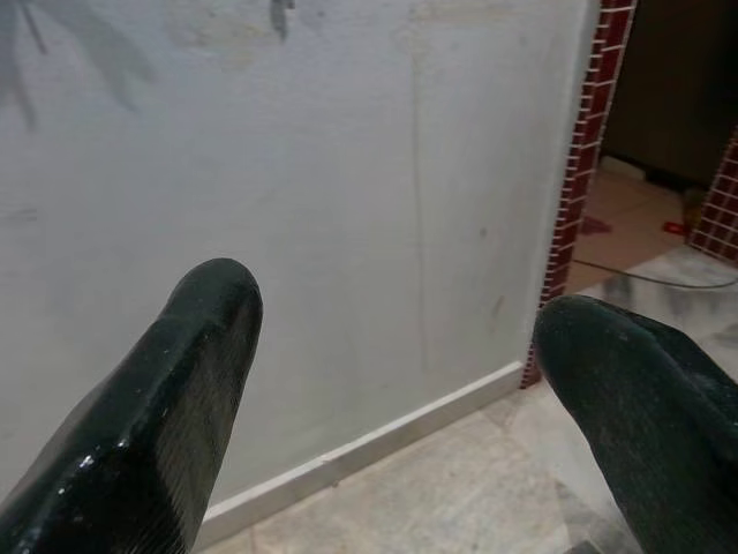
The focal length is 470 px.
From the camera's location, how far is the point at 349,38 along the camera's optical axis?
0.532m

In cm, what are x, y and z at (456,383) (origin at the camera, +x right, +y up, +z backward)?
(18.3, -23.3, -97.8)

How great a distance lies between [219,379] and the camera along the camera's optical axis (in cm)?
7.7

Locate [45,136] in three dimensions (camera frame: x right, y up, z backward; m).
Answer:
(-0.300, 0.126, -0.434)

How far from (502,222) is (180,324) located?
790mm

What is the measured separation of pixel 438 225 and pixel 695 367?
685 millimetres

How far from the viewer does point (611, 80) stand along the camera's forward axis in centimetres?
72.2

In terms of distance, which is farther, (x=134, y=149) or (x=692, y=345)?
(x=134, y=149)

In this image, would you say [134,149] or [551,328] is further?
[134,149]

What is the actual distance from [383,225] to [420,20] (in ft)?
0.884

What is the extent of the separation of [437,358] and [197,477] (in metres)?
0.862

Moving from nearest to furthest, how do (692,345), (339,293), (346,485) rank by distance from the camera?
1. (692,345)
2. (339,293)
3. (346,485)

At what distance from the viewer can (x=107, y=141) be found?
46.1 centimetres

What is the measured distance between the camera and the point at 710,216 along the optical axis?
1.452 metres

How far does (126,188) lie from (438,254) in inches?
18.59

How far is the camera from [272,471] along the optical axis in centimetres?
84.0

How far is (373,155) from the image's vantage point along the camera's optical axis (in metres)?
0.621

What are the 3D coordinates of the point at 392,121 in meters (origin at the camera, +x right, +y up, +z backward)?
(0.031, 0.198, -0.611)

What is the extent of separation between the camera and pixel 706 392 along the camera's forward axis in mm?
63

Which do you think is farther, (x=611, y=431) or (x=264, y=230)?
(x=264, y=230)

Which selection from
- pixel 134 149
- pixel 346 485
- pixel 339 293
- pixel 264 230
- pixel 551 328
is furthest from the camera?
pixel 346 485

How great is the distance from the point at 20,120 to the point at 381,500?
81.9cm

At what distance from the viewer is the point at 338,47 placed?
53.1cm
